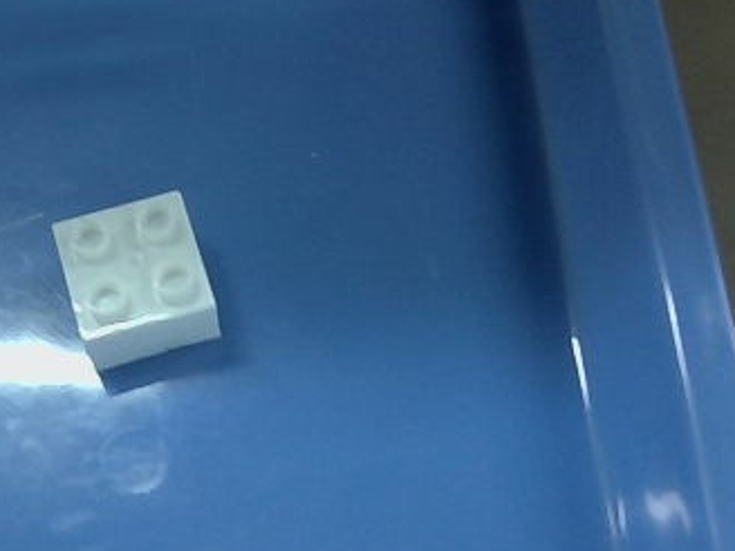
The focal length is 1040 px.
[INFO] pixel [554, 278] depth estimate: 10.7 inches.
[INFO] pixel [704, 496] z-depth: 8.6 inches.
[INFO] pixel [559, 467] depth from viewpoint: 9.8 inches.
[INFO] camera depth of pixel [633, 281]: 9.7 inches.
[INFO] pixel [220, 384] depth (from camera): 9.9 inches.
